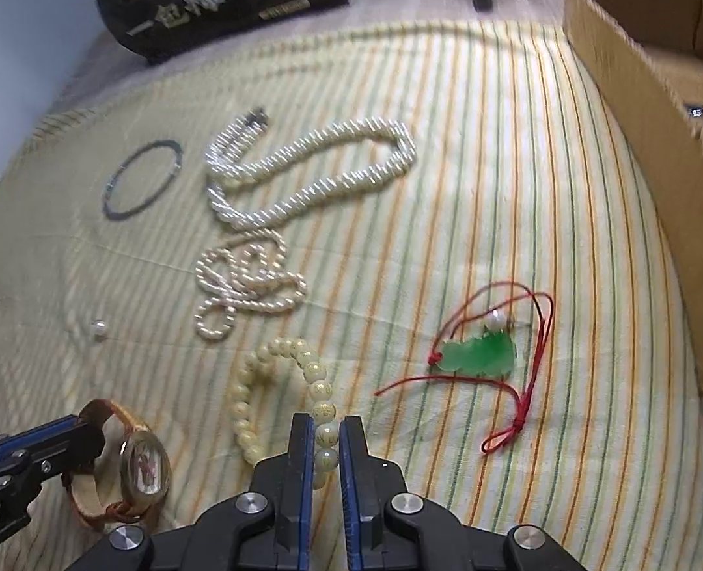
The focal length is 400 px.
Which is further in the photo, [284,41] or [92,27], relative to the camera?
[92,27]

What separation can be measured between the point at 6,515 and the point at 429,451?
0.506 ft

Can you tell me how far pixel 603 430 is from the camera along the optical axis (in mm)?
121

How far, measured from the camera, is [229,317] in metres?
0.177

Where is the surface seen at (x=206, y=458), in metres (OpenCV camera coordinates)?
(-0.063, 0.075, 0.154)

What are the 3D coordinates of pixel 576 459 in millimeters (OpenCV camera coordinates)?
(84, 61, 120)

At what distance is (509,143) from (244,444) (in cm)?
18.8

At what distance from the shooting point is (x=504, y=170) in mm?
178

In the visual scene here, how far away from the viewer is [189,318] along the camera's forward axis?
18.7cm

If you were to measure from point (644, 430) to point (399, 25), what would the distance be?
11.20 inches

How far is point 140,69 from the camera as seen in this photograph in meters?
0.350

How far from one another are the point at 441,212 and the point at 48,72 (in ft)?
1.913

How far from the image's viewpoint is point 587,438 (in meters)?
0.122

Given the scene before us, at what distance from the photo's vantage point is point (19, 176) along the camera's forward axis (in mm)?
327

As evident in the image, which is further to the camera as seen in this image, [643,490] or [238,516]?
[643,490]

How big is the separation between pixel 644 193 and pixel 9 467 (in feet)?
0.960

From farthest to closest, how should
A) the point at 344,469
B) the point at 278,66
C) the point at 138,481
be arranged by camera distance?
the point at 278,66 > the point at 138,481 > the point at 344,469

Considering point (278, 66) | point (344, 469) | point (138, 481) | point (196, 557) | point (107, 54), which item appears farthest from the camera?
point (107, 54)

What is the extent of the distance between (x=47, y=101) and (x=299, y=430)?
59.5 centimetres

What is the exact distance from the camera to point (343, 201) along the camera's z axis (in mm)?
192

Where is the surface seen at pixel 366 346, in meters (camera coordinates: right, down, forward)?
(0.006, 0.024, 0.158)

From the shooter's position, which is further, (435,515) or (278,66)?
(278,66)

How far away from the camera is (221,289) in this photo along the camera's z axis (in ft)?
0.614
